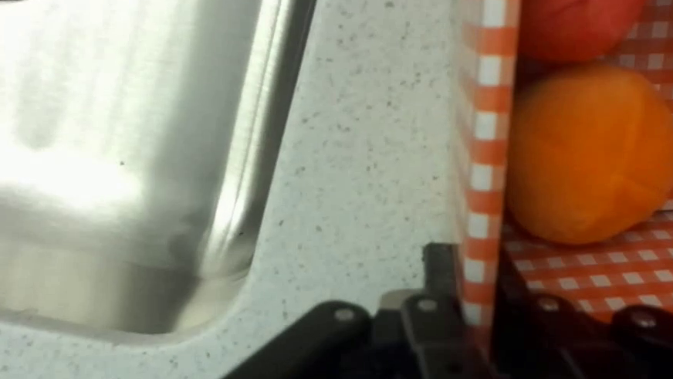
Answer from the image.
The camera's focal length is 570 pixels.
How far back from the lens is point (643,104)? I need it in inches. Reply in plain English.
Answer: From the lens, point (643,104) is about 6.8 in away.
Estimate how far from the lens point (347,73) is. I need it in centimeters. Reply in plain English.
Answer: Point (347,73) lies at roughly 20.6 cm from the camera.
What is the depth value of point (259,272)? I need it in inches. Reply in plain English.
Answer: Point (259,272) appears at a camera distance of 8.9 in.
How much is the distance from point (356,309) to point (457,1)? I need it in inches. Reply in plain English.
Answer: The segment joining point (356,309) and point (457,1) has a length of 4.8 in.
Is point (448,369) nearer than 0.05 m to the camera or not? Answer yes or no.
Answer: no
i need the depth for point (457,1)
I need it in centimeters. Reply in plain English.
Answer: Seen from the camera, point (457,1) lies at a depth of 19.5 cm.
